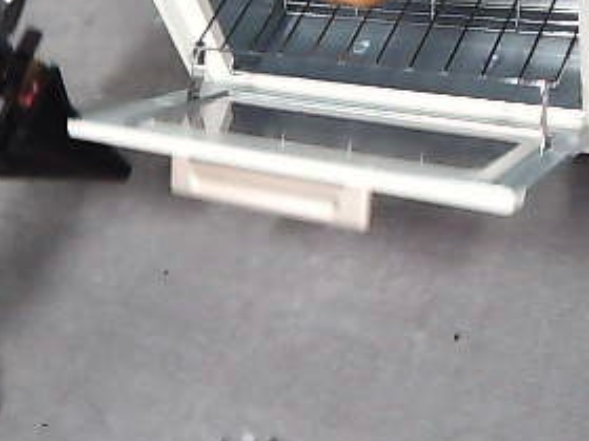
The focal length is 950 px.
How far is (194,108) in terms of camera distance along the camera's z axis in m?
0.724

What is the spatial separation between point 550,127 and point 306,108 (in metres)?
0.180

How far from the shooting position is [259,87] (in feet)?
2.340

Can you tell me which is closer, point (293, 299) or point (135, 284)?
point (293, 299)

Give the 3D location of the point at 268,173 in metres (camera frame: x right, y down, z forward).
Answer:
(-0.016, -0.029, 0.580)

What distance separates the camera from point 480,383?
0.563 metres

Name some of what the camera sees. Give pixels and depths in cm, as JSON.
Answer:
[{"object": "table", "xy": [447, 391], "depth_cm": 56.5}]

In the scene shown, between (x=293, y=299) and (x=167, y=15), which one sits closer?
(x=293, y=299)

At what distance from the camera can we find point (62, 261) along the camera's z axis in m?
0.711

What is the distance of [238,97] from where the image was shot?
0.731 meters

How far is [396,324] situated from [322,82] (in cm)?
18.3

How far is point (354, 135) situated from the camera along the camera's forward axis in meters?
0.698

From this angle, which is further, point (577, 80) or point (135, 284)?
point (135, 284)

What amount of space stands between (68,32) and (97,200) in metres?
0.220

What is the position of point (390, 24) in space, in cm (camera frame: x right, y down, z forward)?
(6.7, -13.7, 67.9)

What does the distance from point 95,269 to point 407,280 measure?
23.4 cm

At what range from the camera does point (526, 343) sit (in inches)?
22.51

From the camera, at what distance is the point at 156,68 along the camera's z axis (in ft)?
2.692
